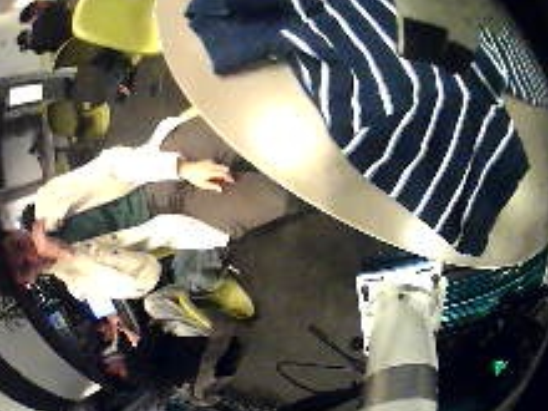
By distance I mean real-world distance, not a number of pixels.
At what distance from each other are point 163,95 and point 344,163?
1689 mm

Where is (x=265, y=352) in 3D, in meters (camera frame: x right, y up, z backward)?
(-0.034, -1.438, -1.529)

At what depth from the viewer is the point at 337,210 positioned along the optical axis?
0.19m

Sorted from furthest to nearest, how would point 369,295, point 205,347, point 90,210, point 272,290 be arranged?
point 272,290 → point 205,347 → point 90,210 → point 369,295

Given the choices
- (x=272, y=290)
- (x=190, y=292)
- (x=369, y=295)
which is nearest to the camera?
(x=369, y=295)

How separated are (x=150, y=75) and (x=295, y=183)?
1902 mm

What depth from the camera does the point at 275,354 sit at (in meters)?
1.48

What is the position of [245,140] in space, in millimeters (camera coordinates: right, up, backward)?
(-32, 76, -209)

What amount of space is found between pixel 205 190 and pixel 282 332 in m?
1.42

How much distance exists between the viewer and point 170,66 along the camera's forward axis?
0.22 meters

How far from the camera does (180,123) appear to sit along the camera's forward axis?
546 mm

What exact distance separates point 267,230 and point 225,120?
3.365 feet

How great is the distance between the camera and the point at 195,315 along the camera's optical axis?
1.00m

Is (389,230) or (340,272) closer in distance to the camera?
(389,230)

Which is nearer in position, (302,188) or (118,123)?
(302,188)

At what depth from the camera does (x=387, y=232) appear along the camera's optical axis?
0.573 feet

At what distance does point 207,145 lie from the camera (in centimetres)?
52.5

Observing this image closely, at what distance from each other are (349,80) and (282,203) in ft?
1.20

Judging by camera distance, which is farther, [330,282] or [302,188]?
[330,282]

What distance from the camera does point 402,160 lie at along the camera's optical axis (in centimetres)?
14.6

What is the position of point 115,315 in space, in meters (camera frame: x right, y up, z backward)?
(-1.247, -0.910, -1.023)

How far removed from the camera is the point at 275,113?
0.612ft

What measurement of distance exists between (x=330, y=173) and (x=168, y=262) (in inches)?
57.16
